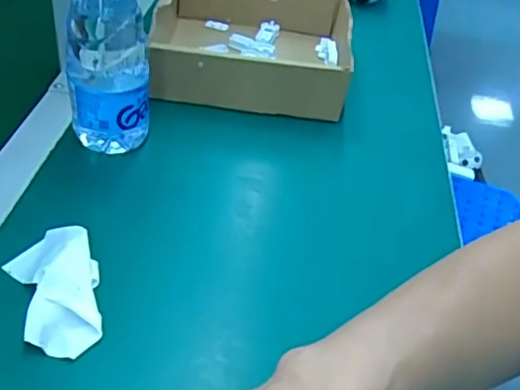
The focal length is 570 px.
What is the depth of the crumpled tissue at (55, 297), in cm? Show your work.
Opposite edges: (60, 227), (60, 359)
Actual size ≈ 8.7 cm
Size in the image = 359 − 227 = 132 px
Distance = focal length × actual size ÷ size in the image = 570 × 8.7 ÷ 132 = 37.6 cm
